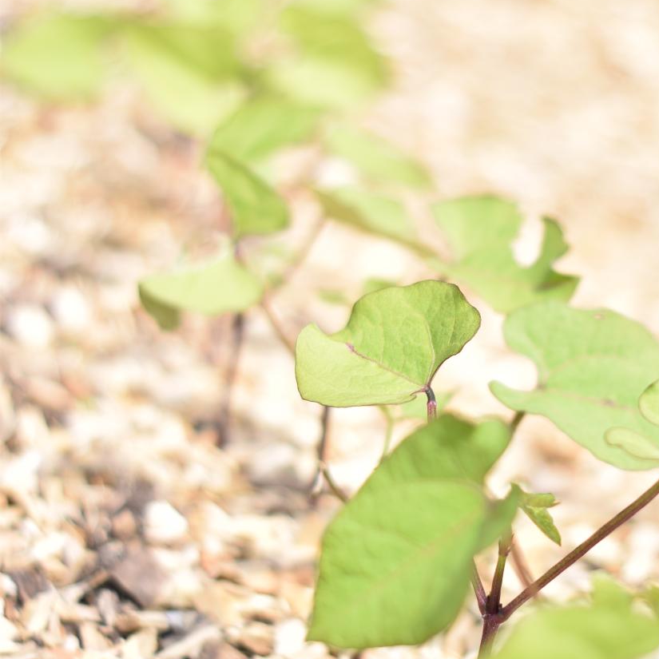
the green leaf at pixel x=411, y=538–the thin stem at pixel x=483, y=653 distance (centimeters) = 5.5
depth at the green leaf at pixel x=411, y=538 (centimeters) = 33.8
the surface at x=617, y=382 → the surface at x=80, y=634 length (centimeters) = 16.9
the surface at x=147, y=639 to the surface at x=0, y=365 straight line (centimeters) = 13.9
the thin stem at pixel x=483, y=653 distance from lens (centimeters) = 38.0
